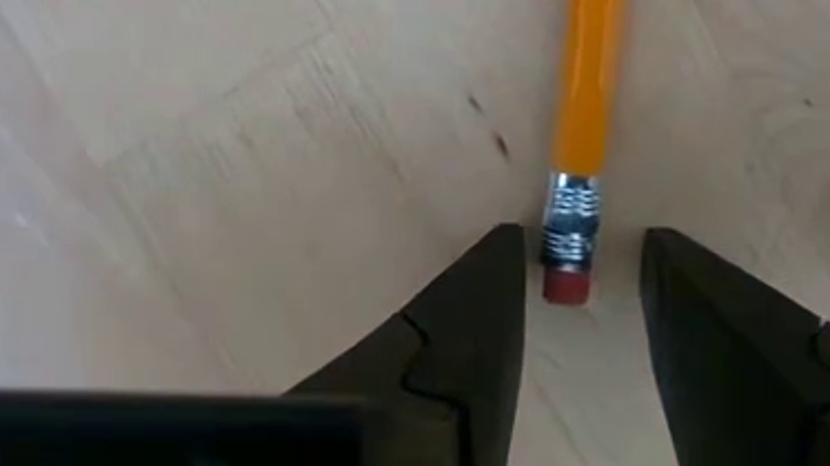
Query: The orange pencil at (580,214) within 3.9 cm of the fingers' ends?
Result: Yep.
